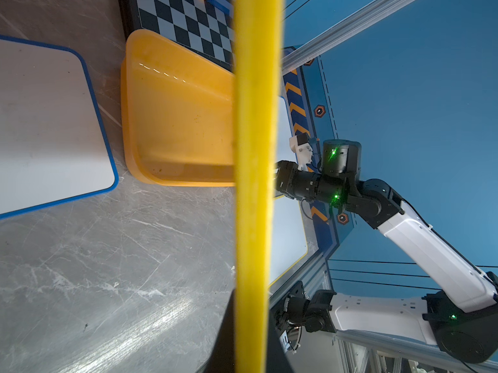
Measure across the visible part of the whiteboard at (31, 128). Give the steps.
True size ≈ 21.2 cm
Edge pixels: (31, 42), (31, 210)
Size in the image = 210 − 42 = 168 px
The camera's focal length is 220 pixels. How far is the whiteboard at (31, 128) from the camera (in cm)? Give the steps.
Depth = focal length × true size ÷ size in the image = 220 × 21.2 ÷ 168 = 27.8 cm
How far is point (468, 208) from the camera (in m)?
0.598
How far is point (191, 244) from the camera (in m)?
0.425
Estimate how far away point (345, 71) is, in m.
0.754
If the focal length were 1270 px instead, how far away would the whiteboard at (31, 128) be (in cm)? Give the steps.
Depth = focal length × true size ÷ size in the image = 1270 × 21.2 ÷ 168 = 160.3 cm
